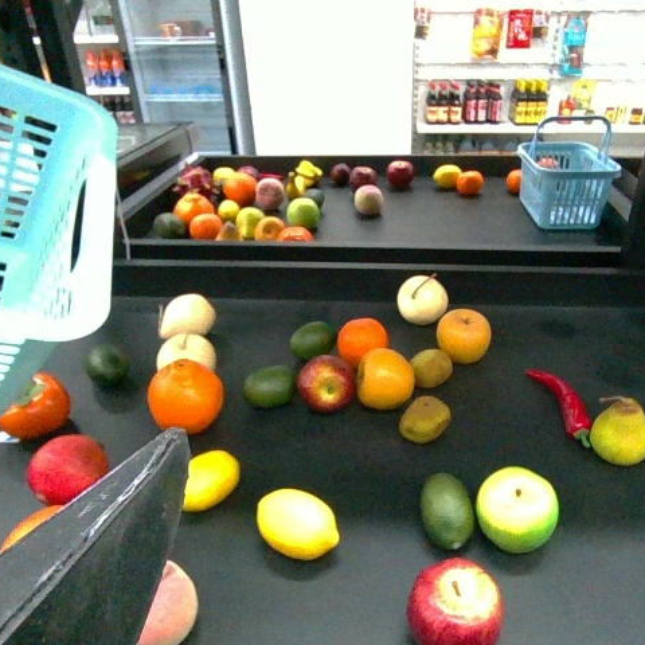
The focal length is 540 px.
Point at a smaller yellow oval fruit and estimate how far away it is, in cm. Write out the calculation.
Position in the image: (210, 480)
Endpoints: (209, 509), (217, 450)
Size in pixels = sqrt((217 - 209)**2 + (509 - 450)**2) = 60 px
True size ~ 6.6 cm
Depth = focal length * true size / size in pixels = 540 * 6.6 / 60 = 59.4 cm
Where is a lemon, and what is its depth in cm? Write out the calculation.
Position in the image: (297, 523)
Endpoints: (267, 494), (325, 552)
Size in pixels = sqrt((325 - 267)**2 + (552 - 494)**2) = 82 px
True size ~ 8.6 cm
Depth = focal length * true size / size in pixels = 540 * 8.6 / 82 = 56.6 cm
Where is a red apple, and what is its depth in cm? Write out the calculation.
Position in the image: (453, 605)
Endpoints: (409, 601), (503, 601)
Size in pixels = 503 - 409 = 94 px
True size ~ 8.1 cm
Depth = focal length * true size / size in pixels = 540 * 8.1 / 94 = 46.5 cm
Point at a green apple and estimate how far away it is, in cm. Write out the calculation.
Position in the image: (515, 508)
Endpoints: (487, 538), (546, 479)
Size in pixels = sqrt((546 - 487)**2 + (538 - 479)**2) = 83 px
True size ~ 8.8 cm
Depth = focal length * true size / size in pixels = 540 * 8.8 / 83 = 57.3 cm
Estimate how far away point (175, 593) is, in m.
0.471
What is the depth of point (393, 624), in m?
0.496
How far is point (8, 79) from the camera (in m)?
0.449
